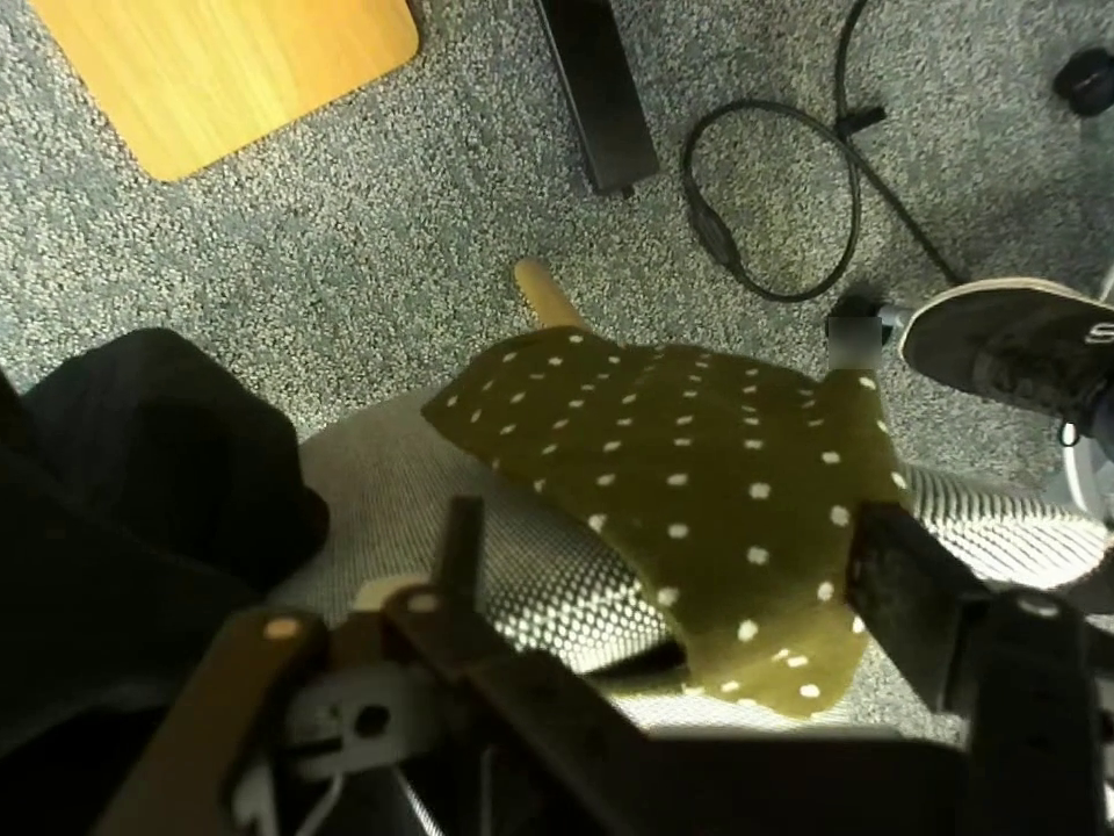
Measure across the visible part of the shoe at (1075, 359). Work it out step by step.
True size ~ 11.9 cm
Endpoints: (1062, 419), (1089, 298)
Size in pixels = sqrt((1089 - 1062)**2 + (419 - 298)**2) = 124 px
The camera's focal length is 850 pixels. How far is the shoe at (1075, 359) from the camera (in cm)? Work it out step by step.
Distance from the camera = focal length * true size / size in pixels = 850 * 11.9 / 124 = 81.6 cm
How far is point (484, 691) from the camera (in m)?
0.093
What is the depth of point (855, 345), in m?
1.024
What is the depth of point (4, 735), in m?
0.104
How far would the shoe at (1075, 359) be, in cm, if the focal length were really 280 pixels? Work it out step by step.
Distance from the camera = focal length * true size / size in pixels = 280 * 11.9 / 124 = 26.9 cm
